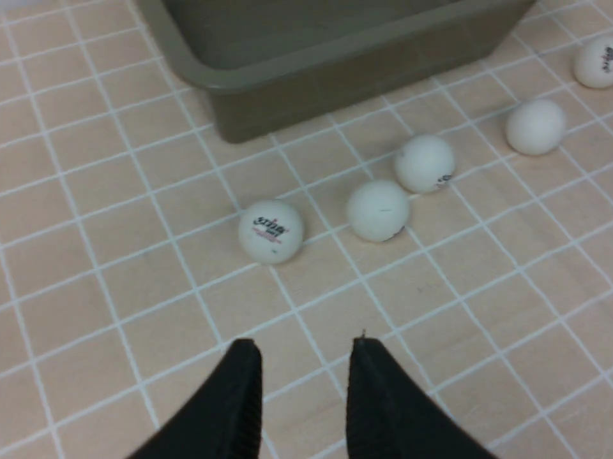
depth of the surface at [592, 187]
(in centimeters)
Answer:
about 41.7 centimeters
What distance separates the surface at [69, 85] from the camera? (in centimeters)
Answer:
about 41.7 centimeters
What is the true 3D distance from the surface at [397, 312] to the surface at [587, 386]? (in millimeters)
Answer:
about 113 millimeters
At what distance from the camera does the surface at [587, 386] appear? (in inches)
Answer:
about 13.0 inches
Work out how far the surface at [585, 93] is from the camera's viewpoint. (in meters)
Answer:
about 0.476 meters
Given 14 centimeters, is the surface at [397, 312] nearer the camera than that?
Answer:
no
